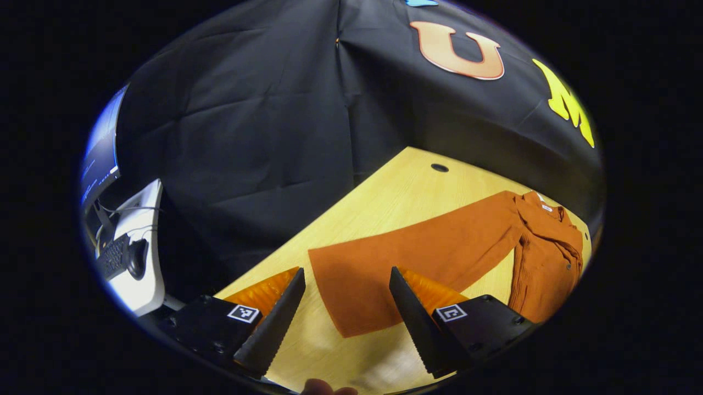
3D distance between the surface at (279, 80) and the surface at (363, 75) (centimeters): 27.6
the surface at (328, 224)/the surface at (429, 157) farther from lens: surface at (429, 157)
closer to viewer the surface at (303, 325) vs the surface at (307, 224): surface at (303, 325)
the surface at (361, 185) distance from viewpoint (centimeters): 33.1
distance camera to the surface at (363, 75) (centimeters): 44.8
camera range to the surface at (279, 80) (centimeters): 36.9
